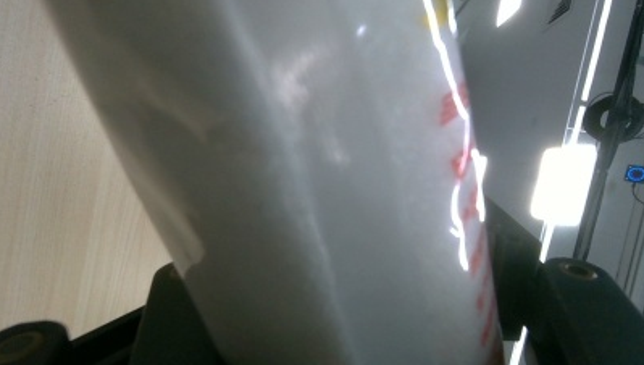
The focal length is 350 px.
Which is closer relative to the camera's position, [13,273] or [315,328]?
[315,328]

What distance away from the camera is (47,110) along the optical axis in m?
0.171

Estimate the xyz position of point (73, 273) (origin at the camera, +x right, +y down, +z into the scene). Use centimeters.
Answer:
(-14.8, 5.4, 20.9)

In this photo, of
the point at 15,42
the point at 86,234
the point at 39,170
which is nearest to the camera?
the point at 15,42

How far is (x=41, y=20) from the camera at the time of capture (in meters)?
0.160

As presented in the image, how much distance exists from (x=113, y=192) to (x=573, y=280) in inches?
9.92

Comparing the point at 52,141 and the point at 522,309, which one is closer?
the point at 522,309

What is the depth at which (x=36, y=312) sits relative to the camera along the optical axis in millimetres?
185

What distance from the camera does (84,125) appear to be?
7.78 inches

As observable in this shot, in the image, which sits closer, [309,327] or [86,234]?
[309,327]

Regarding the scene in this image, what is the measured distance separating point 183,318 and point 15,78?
0.158 m

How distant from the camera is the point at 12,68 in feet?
0.494

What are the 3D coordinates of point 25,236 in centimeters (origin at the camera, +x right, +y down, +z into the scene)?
(-14.4, 2.6, 17.0)

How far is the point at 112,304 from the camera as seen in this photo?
0.254 m

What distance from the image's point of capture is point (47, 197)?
180 millimetres

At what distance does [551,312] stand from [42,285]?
228 millimetres

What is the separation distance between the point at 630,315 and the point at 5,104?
0.216 m

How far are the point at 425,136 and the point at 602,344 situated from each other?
0.140 ft

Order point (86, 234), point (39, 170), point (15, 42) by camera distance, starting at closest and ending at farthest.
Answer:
point (15, 42) → point (39, 170) → point (86, 234)

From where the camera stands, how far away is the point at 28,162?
0.165m

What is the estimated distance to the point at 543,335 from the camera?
0.067m

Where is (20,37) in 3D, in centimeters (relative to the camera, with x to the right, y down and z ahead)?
(-13.0, -6.2, 15.2)

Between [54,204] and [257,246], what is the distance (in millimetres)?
191
